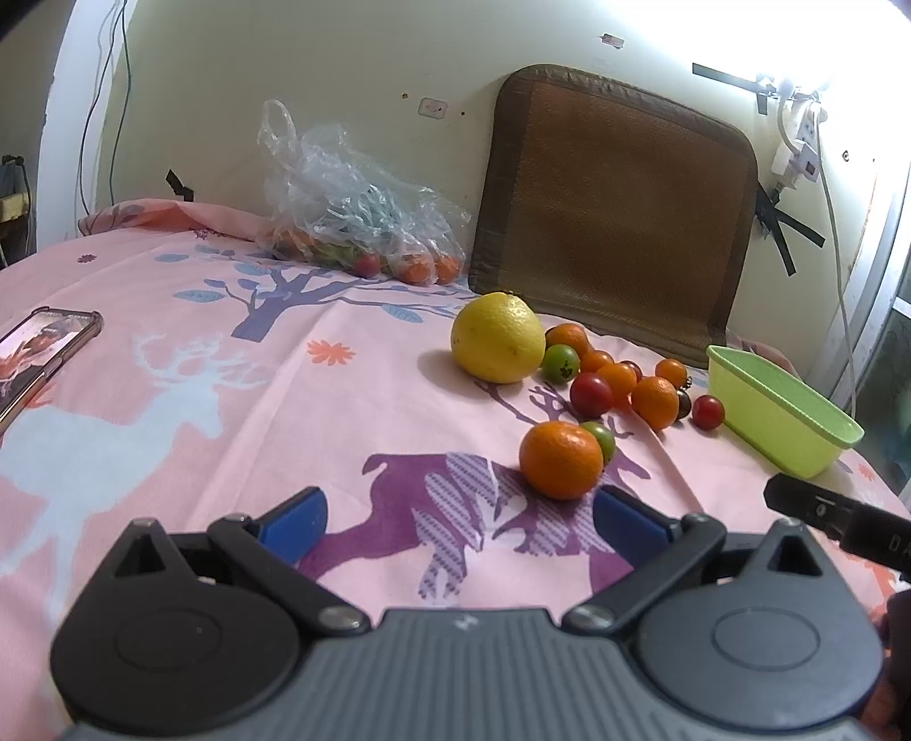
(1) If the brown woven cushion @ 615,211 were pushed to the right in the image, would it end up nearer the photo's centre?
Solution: no
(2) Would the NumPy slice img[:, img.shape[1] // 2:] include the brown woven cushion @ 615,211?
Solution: yes
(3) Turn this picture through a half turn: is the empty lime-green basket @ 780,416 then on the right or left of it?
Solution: left
